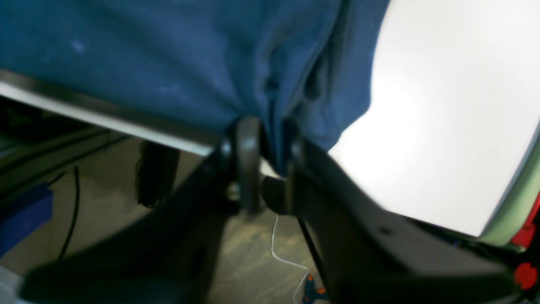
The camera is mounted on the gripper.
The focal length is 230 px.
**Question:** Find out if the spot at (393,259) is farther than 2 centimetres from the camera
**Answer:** yes

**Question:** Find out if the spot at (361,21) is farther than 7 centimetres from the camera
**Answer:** yes

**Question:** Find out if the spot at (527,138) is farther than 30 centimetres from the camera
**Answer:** no

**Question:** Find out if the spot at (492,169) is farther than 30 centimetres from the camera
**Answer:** no

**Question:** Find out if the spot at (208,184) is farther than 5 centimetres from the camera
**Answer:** yes

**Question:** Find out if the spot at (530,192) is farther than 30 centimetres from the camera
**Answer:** no

